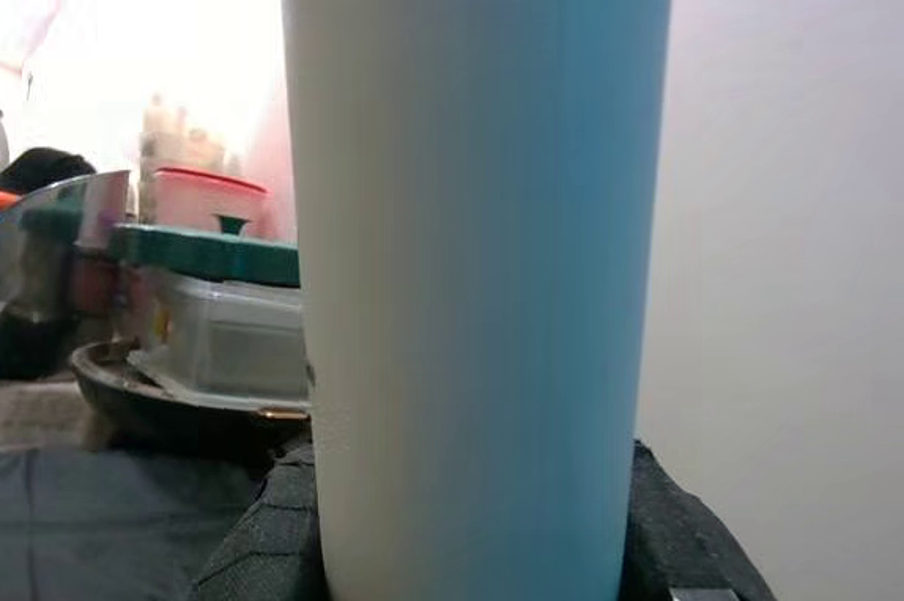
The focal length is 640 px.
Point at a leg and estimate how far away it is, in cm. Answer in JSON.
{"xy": [471, 362], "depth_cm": 5.3}
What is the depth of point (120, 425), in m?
0.820
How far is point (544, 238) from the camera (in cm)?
5.3
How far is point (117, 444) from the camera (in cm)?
85.2
